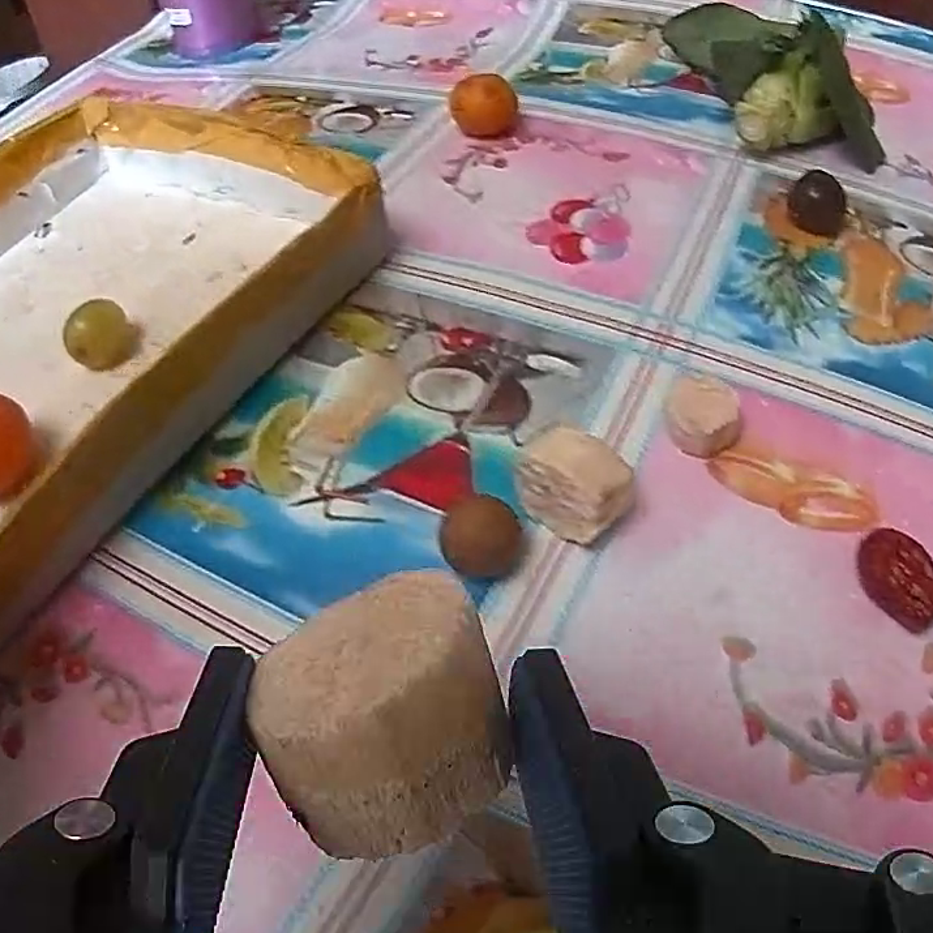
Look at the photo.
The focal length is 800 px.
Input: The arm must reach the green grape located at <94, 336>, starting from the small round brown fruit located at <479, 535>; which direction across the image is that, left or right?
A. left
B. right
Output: A
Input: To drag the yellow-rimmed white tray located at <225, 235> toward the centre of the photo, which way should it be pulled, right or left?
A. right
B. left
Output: A
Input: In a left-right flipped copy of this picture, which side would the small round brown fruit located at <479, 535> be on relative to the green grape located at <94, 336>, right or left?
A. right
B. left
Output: B
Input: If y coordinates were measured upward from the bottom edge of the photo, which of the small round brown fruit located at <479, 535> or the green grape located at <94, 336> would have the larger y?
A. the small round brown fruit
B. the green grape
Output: B
